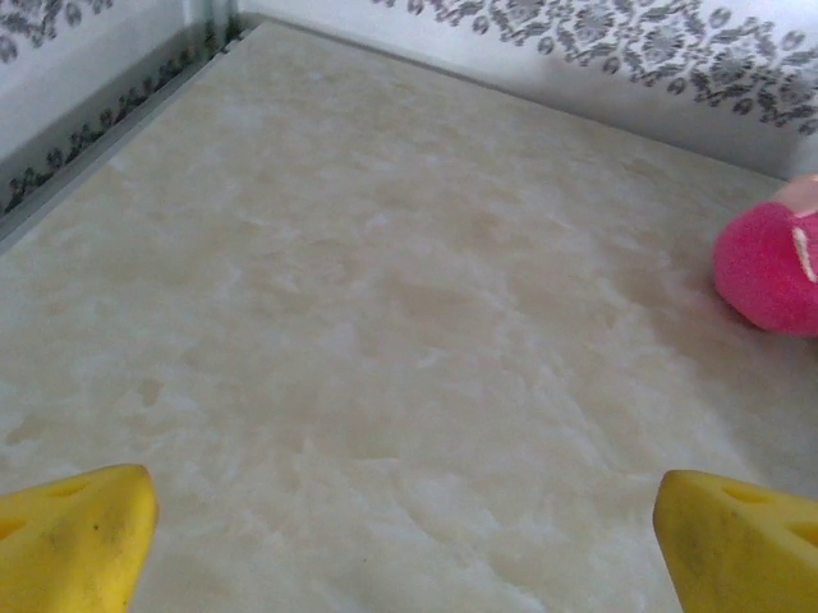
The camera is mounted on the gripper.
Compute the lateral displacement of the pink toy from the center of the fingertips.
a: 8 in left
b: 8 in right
b

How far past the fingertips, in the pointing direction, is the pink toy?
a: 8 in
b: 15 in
a

